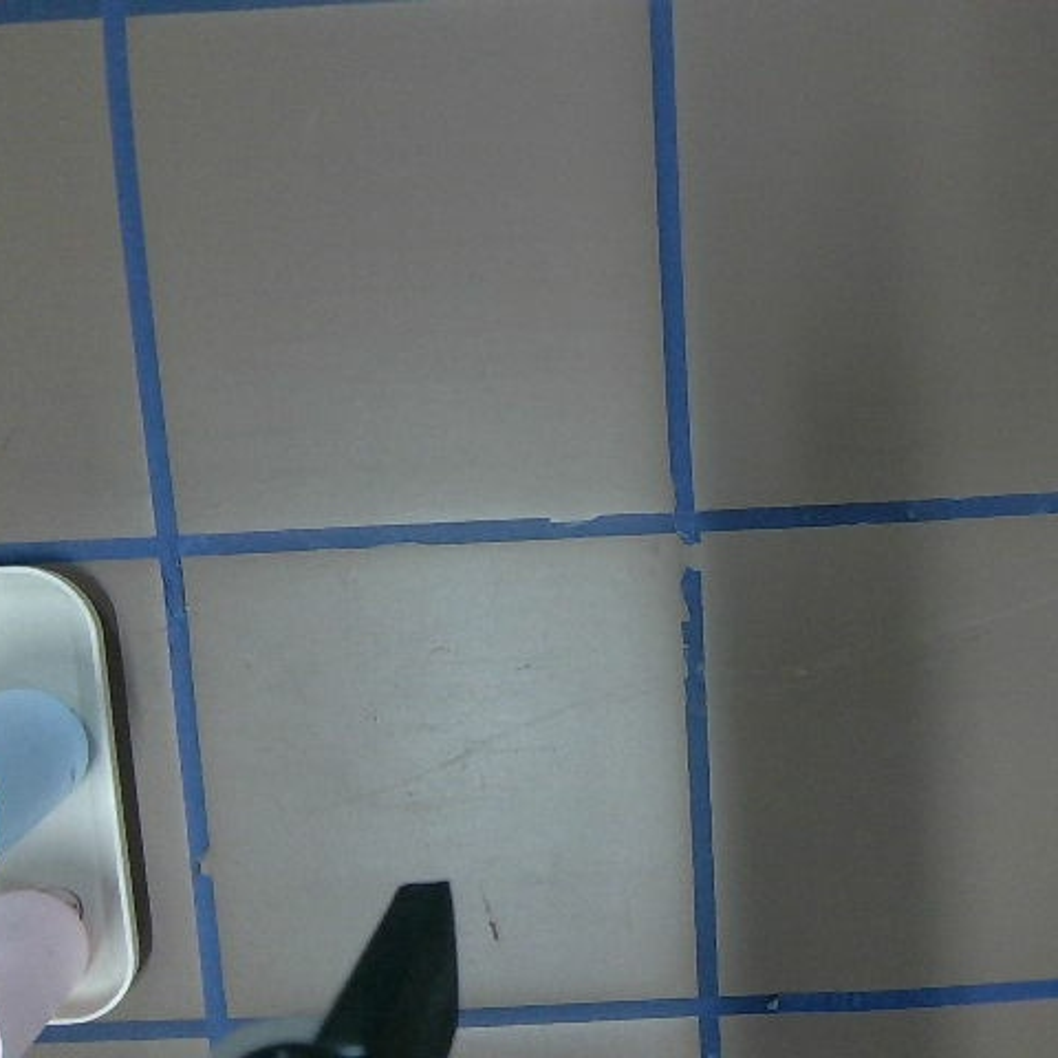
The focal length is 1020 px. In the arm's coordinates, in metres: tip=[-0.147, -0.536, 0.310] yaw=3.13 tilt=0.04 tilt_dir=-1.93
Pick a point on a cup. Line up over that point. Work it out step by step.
Cup: at (27, 737)
Where the gripper would land: (706, 605)
Error right in the picture ≈ -0.292 m
Error up in the picture ≈ -0.042 m
Picture right, in the arm's axes = (cos(yaw), sin(yaw)) = (cos(3.13), sin(3.13)) = (-1.000, 0.012)
Picture up, in the arm's axes = (-sin(yaw), cos(yaw)) = (-0.012, -1.000)
Move = error right · picture right + error up · picture up = -0.292 · (-1.000, 0.012) + (-0.042) · (-0.012, -1.000) = (0.293, 0.038) m
New position = tip + move = (-0.147, -0.536) + (0.293, 0.038) = (0.146, -0.498) m
Distance to move = √(0.293² + 0.038²) = 0.295 m
Lined up before moving (within 0.02 m)? 0.295 ≥ 0.02, so no
